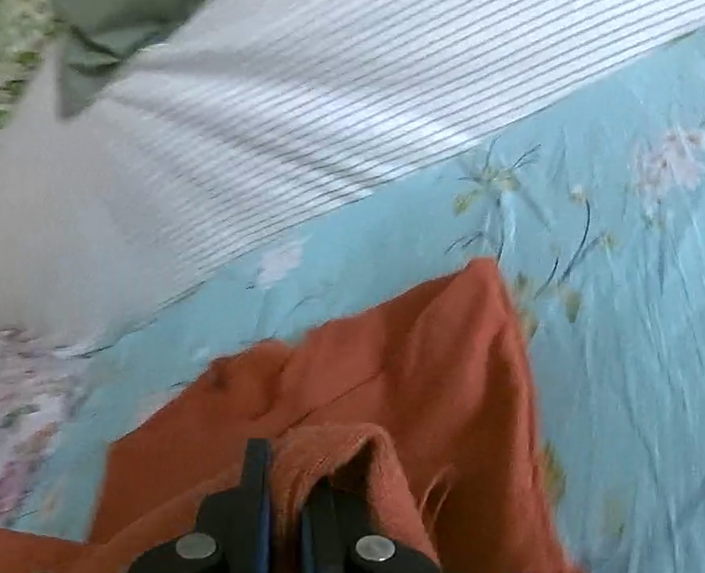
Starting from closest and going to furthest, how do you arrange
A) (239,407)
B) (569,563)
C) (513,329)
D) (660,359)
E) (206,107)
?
(569,563) < (660,359) < (513,329) < (239,407) < (206,107)

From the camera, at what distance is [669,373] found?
0.654ft

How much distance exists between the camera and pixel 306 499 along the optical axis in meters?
0.095

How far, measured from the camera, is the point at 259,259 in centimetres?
55.1

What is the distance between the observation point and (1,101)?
1.694 ft

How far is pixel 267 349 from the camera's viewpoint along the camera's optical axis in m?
0.410

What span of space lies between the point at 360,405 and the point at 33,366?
2.373 feet

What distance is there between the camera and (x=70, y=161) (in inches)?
20.12

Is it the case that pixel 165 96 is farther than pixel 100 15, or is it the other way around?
pixel 165 96

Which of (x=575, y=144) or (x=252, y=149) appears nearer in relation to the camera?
(x=575, y=144)

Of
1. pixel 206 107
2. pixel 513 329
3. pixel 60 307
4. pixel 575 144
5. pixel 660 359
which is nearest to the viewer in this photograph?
pixel 660 359

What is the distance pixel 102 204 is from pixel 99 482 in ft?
1.142

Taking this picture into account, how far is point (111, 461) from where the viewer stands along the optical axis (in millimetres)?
477

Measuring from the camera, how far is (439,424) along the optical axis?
0.256 m

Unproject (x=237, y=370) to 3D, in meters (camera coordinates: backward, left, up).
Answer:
(-0.428, 0.103, -0.076)

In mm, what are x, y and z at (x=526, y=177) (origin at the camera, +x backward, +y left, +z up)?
(-363, -139, 87)

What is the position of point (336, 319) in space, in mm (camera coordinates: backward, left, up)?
(-395, 12, -27)

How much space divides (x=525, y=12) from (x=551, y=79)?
6.7cm

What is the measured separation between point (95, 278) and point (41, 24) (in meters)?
0.372

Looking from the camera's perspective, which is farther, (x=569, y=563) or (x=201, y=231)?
(x=201, y=231)

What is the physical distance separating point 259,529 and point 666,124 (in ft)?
1.188

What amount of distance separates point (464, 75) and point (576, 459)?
1.143ft

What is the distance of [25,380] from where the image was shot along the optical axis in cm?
70.9
